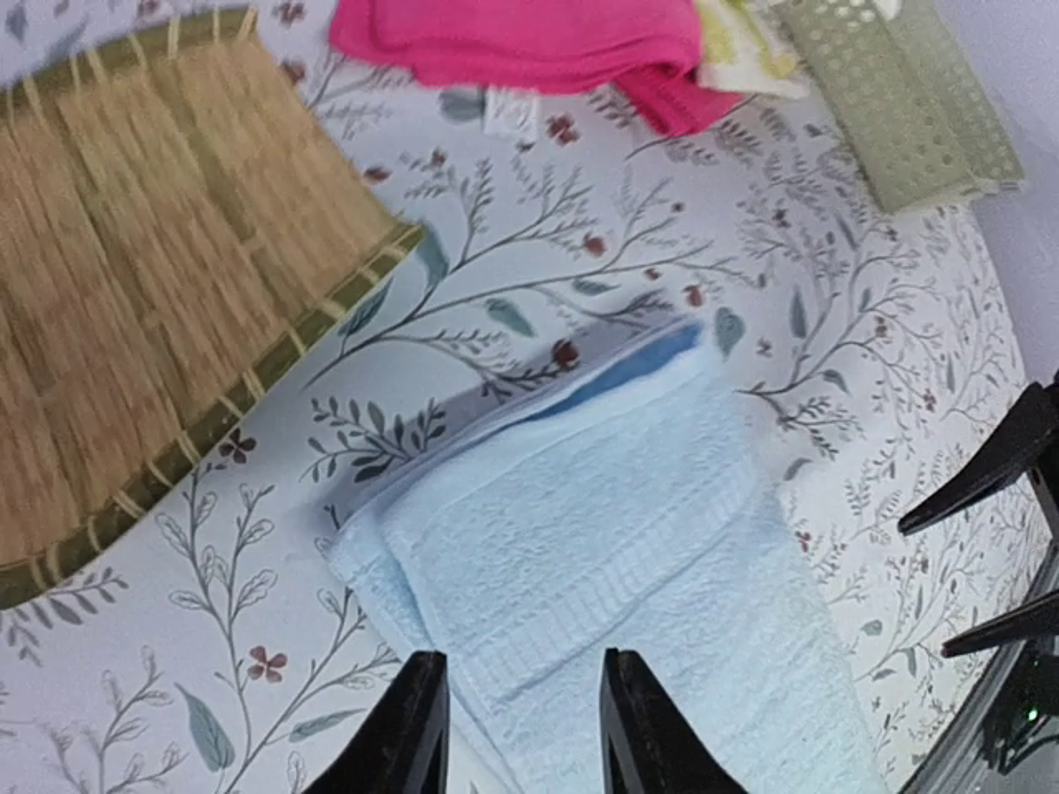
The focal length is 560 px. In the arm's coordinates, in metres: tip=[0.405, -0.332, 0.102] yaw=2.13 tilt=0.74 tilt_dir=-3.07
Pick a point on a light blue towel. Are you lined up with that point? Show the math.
Light blue towel: pixel (598, 516)
Going straight down, the gripper lands at: (421, 597)
Error right in the image ≈ 0.069 m
Error up in the image ≈ 0.025 m
Image right, in the arm's axes = (cos(yaw), sin(yaw)) = (cos(2.13), sin(2.13)) = (-0.531, 0.848)
Image up, in the arm's axes = (-sin(yaw), cos(yaw)) = (-0.848, -0.531)
Move = error right × image right + error up × image up = 0.069 × (-0.531, 0.848) + 0.025 × (-0.848, -0.531) = (-0.058, 0.045) m
Target = tip + move = (0.405, -0.332) + (-0.058, 0.045) = (0.347, -0.287) m
Length of the move = √((-0.058)² + 0.045²) = 0.073 m
Lined up (within 0.02 m)? 0.073 ≥ 0.02, so no
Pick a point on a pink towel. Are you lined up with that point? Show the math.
Pink towel: pixel (538, 45)
Going straight down, the gripper lands at: (421, 597)
Error right in the image ≈ 0.040 m
Error up in the image ≈ 0.231 m
Image right, in the arm's axes = (cos(yaw), sin(yaw)) = (cos(2.13), sin(2.13)) = (-0.531, 0.848)
Image up, in the arm's axes = (-sin(yaw), cos(yaw)) = (-0.848, -0.531)
Move = error right × image right + error up × image up = 0.040 × (-0.531, 0.848) + 0.231 × (-0.848, -0.531) = (-0.217, -0.089) m
Target = tip + move = (0.405, -0.332) + (-0.217, -0.089) = (0.188, -0.421) m
Length of the move = √((-0.217)² + (-0.089)²) = 0.235 m
Lined up (within 0.02 m)? 0.235 ≥ 0.02, so no
